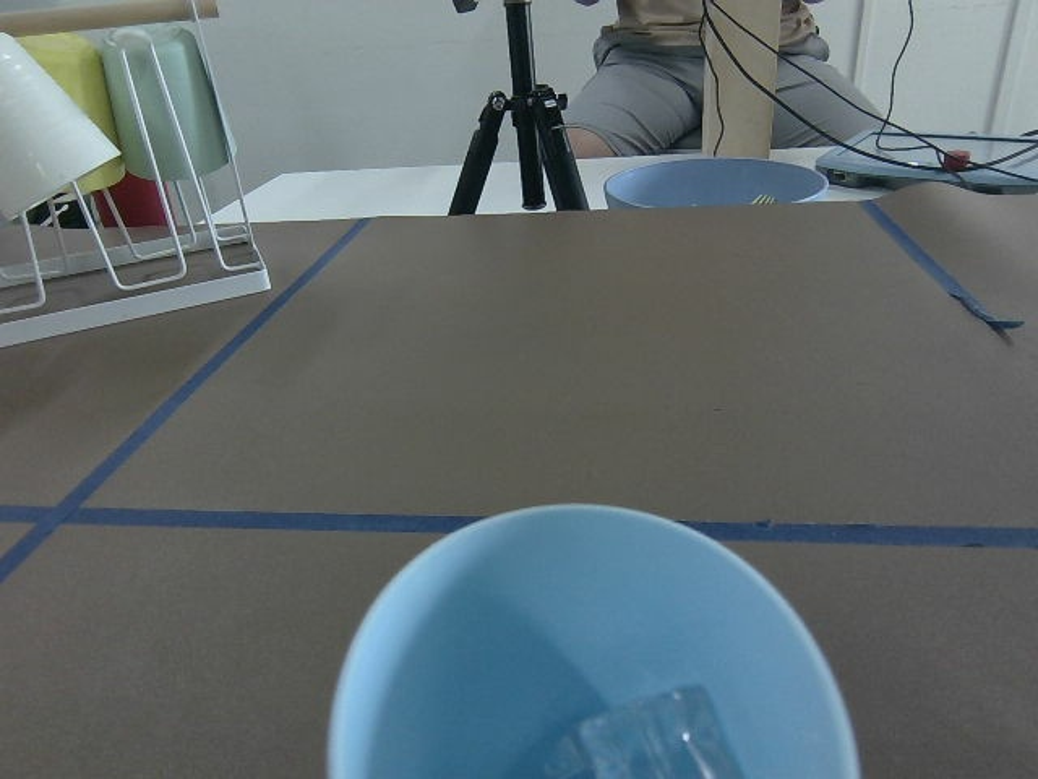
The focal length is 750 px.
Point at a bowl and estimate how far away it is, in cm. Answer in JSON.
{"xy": [704, 179], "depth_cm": 76.2}
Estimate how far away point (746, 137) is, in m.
1.111
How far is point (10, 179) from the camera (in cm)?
40.9
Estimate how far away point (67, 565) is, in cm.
26.9
